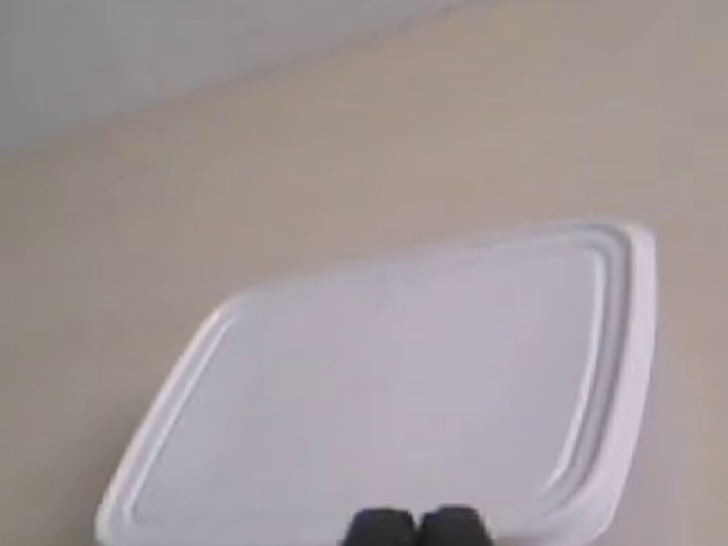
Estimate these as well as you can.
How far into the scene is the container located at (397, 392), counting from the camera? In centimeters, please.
35.0 cm
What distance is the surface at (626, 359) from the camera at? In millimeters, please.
309 mm
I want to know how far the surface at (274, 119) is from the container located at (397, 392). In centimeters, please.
40.9 cm
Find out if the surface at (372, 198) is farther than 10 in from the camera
yes
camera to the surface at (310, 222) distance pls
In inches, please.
23.5 in
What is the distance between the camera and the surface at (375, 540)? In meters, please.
0.107 m
